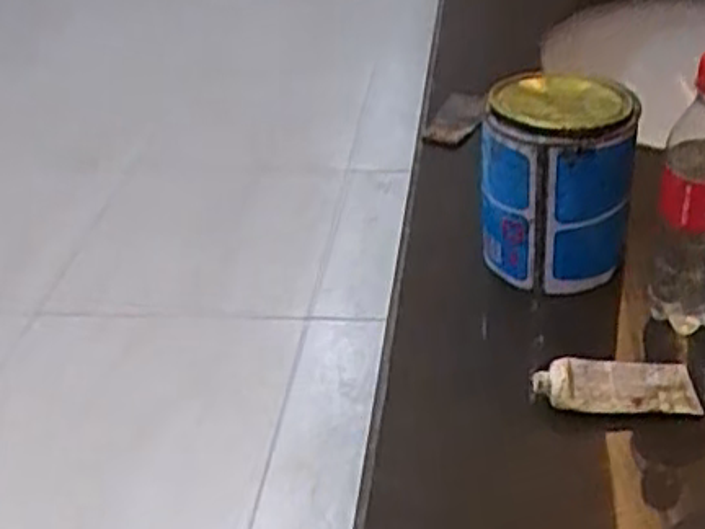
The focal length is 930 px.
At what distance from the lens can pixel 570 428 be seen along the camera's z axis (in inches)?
24.21

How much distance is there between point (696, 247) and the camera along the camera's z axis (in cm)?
57.1

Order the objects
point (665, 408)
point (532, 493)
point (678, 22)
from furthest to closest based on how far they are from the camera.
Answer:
point (678, 22) > point (532, 493) > point (665, 408)

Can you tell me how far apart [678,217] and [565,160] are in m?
0.08

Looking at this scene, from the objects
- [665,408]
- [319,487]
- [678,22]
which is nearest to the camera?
[665,408]

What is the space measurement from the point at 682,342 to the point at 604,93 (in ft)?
0.59

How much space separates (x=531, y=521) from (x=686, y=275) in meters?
0.19

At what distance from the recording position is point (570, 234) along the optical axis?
0.65 m

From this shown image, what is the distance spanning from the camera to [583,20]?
1128 millimetres

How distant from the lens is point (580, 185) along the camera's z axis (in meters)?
0.62

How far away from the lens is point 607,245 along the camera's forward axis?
658mm

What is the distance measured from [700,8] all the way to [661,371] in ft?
2.25

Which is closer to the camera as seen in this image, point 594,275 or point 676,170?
point 676,170

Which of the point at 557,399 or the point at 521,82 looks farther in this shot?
the point at 521,82

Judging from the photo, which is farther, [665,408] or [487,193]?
[487,193]

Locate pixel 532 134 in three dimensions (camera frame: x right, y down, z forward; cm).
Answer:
(11.9, -8.5, 60.5)

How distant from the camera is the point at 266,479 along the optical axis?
1661 mm

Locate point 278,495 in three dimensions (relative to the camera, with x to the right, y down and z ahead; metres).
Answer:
(-0.132, 0.411, 1.655)

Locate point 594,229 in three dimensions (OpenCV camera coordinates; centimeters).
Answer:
(17.1, -2.5, 64.5)

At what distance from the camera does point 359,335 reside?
1.87 meters

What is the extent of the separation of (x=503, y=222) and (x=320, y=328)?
129.6 centimetres

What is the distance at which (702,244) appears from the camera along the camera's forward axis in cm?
56.7

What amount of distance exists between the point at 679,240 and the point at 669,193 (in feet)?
0.10
